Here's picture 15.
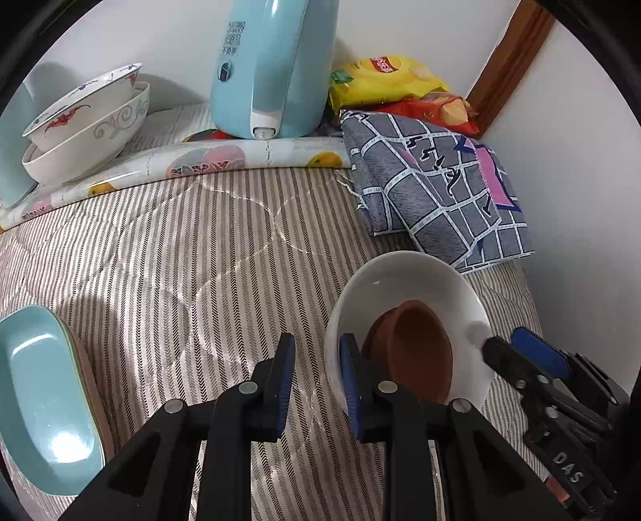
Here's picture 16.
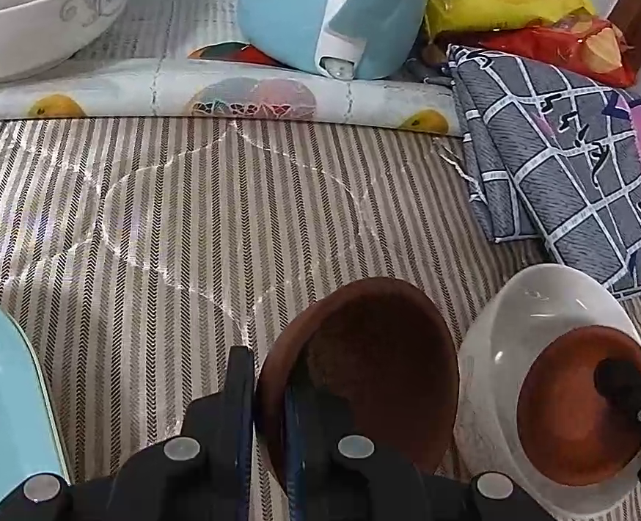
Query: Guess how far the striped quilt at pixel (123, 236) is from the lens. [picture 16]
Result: 21.6 centimetres
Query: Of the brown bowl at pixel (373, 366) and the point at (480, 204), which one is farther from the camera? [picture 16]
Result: the point at (480, 204)
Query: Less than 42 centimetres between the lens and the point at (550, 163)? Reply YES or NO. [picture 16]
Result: YES
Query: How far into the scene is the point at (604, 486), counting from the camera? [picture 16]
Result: 16.0 centimetres
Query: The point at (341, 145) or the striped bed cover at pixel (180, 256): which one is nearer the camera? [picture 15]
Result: the striped bed cover at pixel (180, 256)
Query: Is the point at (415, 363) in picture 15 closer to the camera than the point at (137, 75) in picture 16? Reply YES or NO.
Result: YES
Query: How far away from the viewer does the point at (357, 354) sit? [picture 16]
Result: 13.7 centimetres
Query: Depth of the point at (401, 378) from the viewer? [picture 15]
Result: 13.0 centimetres
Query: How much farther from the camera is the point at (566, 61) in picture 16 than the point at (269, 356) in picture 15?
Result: 16.6 centimetres
